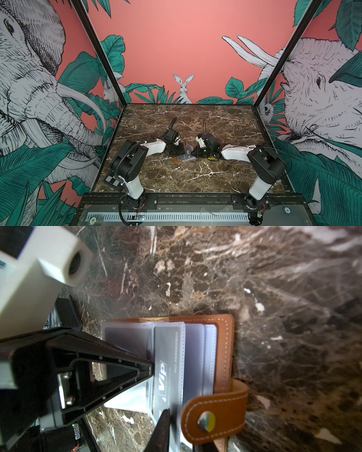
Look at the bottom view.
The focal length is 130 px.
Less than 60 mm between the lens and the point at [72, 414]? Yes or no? No.
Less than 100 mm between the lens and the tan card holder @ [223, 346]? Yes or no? Yes.
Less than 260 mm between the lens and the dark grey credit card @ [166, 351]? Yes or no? Yes.
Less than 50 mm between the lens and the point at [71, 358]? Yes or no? No.
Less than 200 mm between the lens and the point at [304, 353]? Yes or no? Yes.
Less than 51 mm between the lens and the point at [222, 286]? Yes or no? No.
